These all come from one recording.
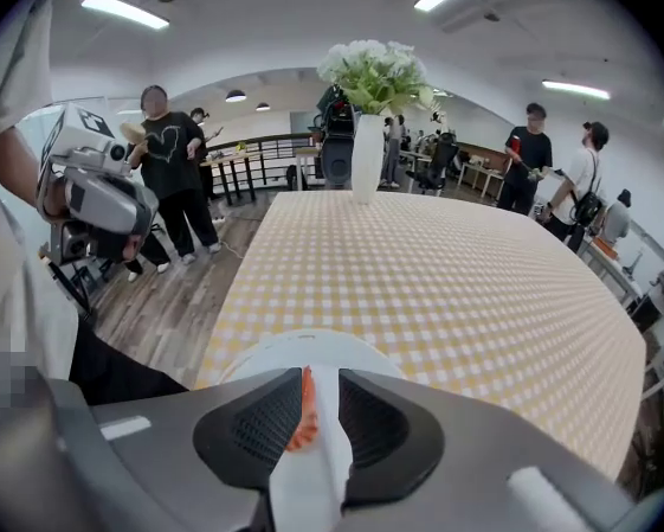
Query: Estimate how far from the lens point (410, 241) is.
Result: Approx. 31.8 centimeters.
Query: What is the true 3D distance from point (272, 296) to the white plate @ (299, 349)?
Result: Approx. 7.8 centimeters.
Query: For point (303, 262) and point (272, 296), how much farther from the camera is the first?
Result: Approx. 5.4 centimeters.
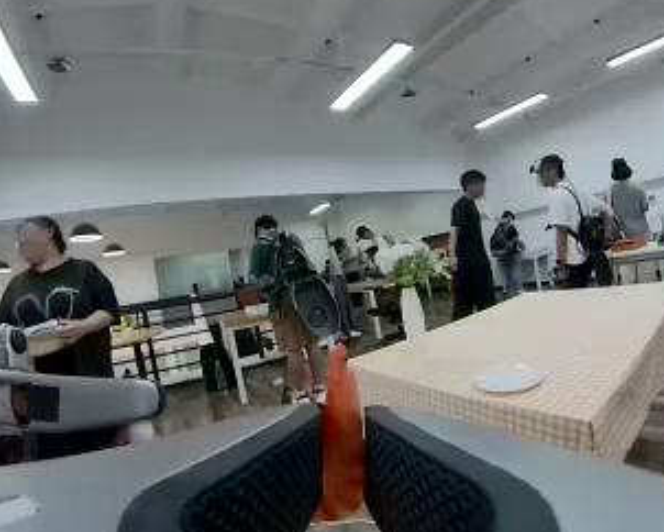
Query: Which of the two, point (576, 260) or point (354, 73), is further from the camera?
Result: Point (354, 73).
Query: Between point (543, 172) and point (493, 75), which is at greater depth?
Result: Point (493, 75).
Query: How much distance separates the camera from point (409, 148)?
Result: Approx. 531.1 centimeters.
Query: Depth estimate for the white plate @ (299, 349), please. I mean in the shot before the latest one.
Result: Approx. 14.0 centimeters.
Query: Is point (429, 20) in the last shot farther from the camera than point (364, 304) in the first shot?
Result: Yes.
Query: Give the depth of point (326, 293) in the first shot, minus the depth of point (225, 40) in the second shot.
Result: -293.7 centimeters.
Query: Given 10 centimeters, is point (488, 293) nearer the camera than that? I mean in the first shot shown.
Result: No.
